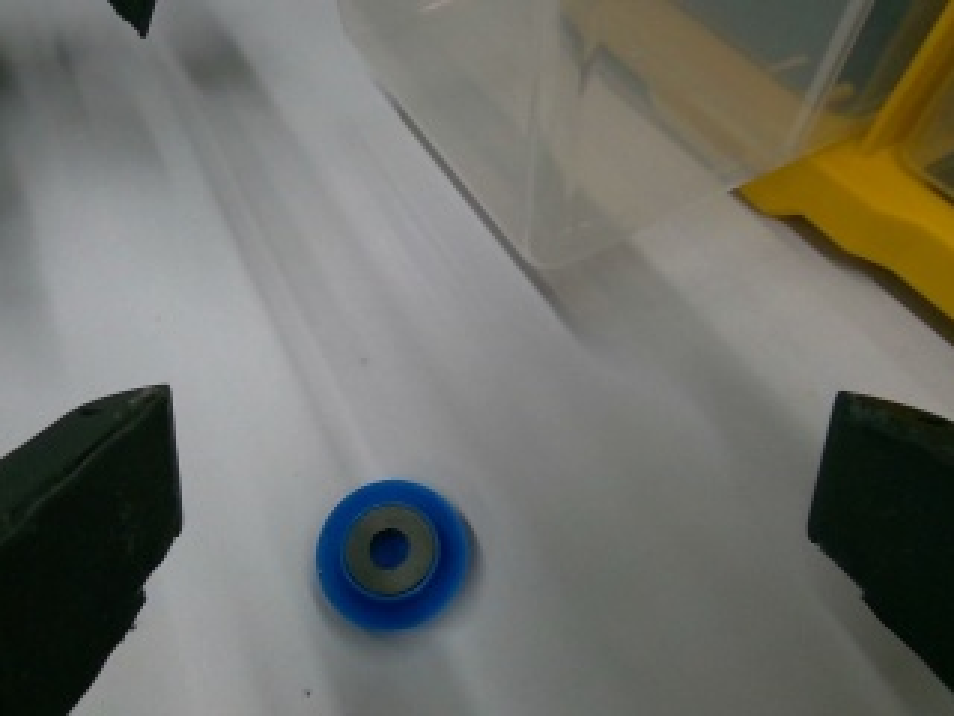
Operator: is the small blue wheel thinner than 1.6 cm across
(1) No
(2) Yes
Robot: 1
